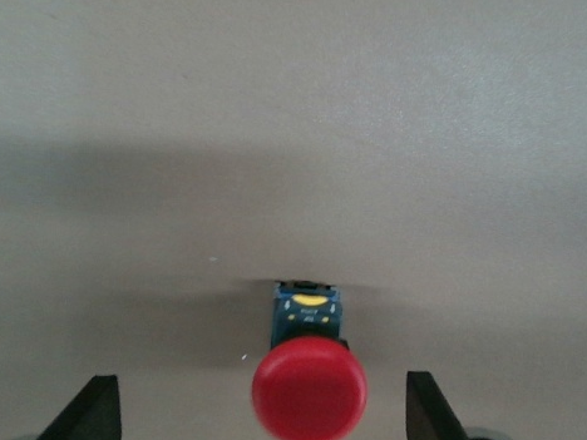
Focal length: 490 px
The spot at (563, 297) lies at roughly 24 cm from the camera.
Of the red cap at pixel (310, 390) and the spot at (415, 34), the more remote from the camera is the spot at (415, 34).
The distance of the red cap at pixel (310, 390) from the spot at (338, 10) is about 16 cm.
